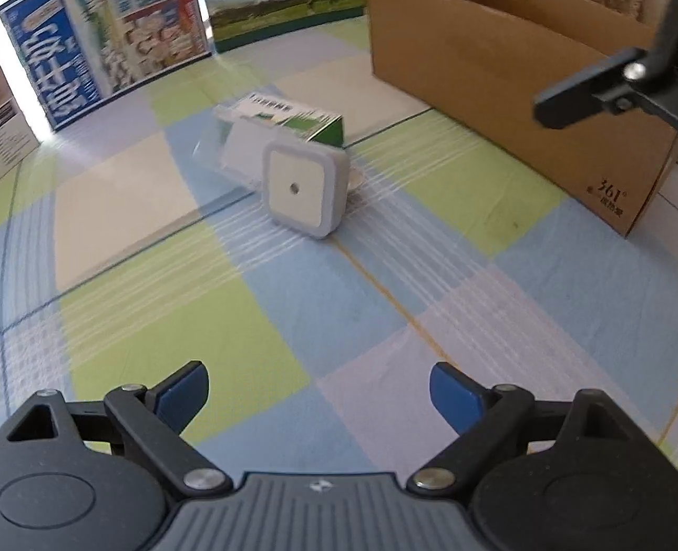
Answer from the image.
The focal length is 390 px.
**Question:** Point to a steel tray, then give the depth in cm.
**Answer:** The camera can't see the steel tray from here.

**Question:** Locate the checked tablecloth with one point.
**Answer:** (232, 325)

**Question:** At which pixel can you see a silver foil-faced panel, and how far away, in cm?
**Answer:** I don't see any silver foil-faced panel in this image.

**Question:** Camera-to-cardboard box seen at (501, 78) range?
**Answer:** The z-distance from the camera to the cardboard box seen at (501, 78) is 28.5 centimetres.

**Question:** Give me the range from the camera to the white square plug-in night light.
**Answer:** The z-distance from the camera to the white square plug-in night light is 26.7 centimetres.

